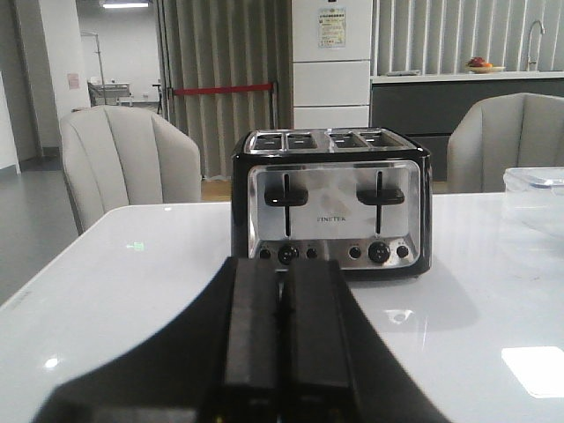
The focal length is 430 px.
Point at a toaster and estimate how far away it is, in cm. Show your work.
Position in the image: (341, 196)
Endpoints: (232, 202), (430, 202)
Size in the image = 430 - 232 = 198 px
Physical size ≈ 24.7 cm
Distance from the camera = focal length * physical size / size in the image = 430 * 24.7 / 198 = 53.6 cm
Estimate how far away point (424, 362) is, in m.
0.42
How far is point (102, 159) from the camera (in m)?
1.46
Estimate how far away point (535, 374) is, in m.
0.40
